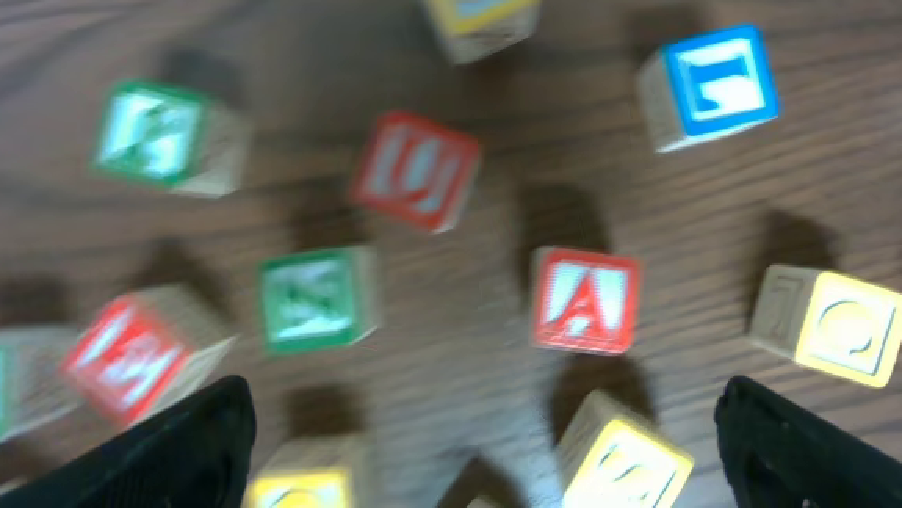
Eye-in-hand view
- If a spotlight crossed the photo starting at the left edge, would it light the pineapple-picture block at (173, 138) before or after lighting the centre? Return JSON.
- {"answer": "before"}
- In the camera view, does sliding the green-framed cube at (318, 283) toward the pineapple-picture block at (173, 138) mean moving it left or right? Return JSON.
- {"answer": "left"}
- With a gradient filter shading the lower part of the frame, which of the pineapple-picture block at (173, 138) or the green-framed cube at (318, 283) receives heavier shading? Return JSON.
- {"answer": "the green-framed cube"}
